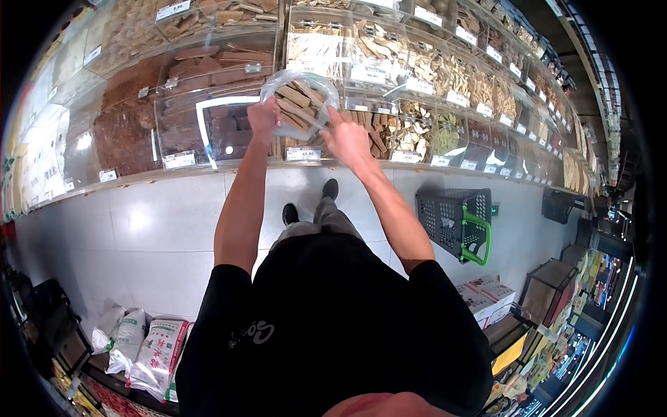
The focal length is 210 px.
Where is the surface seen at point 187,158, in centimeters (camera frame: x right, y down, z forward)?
(-37.2, -17.0, 48.7)

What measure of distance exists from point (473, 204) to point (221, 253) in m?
1.624

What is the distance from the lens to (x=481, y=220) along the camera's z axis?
0.821 meters

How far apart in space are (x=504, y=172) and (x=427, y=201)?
619 millimetres

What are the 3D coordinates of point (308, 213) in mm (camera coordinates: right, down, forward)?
(-96, -44, 1438)

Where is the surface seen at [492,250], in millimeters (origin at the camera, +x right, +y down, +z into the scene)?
(2217, 399, 2112)

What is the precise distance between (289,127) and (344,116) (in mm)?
140

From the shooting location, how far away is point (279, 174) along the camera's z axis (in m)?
1.316

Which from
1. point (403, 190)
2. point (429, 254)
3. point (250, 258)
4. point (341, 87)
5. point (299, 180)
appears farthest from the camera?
point (403, 190)

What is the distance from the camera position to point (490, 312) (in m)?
1.458

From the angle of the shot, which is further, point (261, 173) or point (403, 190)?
point (403, 190)

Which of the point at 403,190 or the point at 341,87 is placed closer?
the point at 341,87

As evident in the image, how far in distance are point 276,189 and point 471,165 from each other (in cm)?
110.7

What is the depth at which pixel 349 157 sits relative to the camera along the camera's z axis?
0.392 m

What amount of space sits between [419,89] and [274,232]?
1192 millimetres

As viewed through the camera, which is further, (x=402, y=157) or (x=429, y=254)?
(x=402, y=157)

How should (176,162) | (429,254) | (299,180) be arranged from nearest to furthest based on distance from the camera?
1. (429,254)
2. (176,162)
3. (299,180)

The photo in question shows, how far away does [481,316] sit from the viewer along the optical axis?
1458mm

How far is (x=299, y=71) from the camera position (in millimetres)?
415

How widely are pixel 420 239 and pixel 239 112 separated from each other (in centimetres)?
50.7

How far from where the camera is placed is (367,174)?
0.390 m

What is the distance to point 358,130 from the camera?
38.2 cm

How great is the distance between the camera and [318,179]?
141.0 cm
